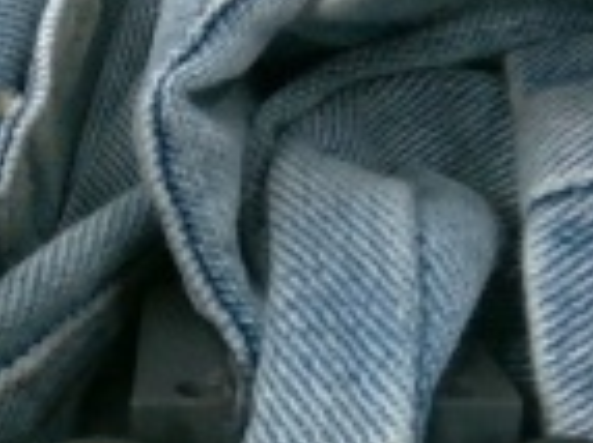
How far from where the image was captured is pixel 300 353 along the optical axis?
0.073 meters

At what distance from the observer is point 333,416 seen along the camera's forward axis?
0.230ft

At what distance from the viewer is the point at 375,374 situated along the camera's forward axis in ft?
0.236

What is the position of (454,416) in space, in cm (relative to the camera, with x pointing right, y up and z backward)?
(1.3, -1.6, -7.5)

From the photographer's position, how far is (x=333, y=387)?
0.071m

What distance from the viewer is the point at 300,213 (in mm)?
81

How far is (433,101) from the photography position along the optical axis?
0.314 ft

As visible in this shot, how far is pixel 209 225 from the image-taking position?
0.261 feet

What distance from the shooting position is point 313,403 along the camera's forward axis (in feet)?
0.232

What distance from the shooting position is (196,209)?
80mm

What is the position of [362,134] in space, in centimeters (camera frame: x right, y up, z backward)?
(0.7, 0.9, -9.4)
